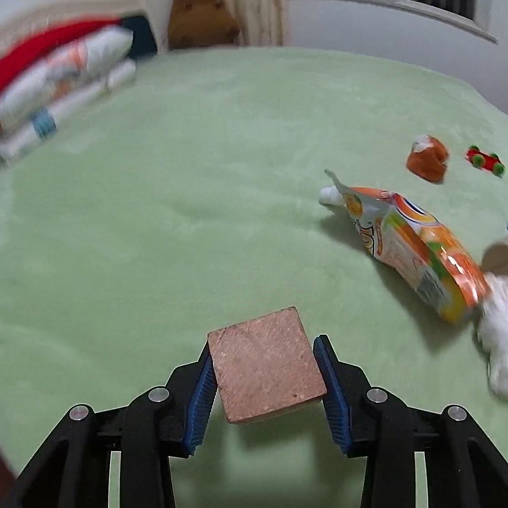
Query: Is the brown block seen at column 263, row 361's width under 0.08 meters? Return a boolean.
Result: true
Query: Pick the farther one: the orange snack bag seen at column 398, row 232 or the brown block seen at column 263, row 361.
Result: the orange snack bag
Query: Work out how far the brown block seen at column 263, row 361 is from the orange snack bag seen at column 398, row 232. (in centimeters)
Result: 13.1 centimeters
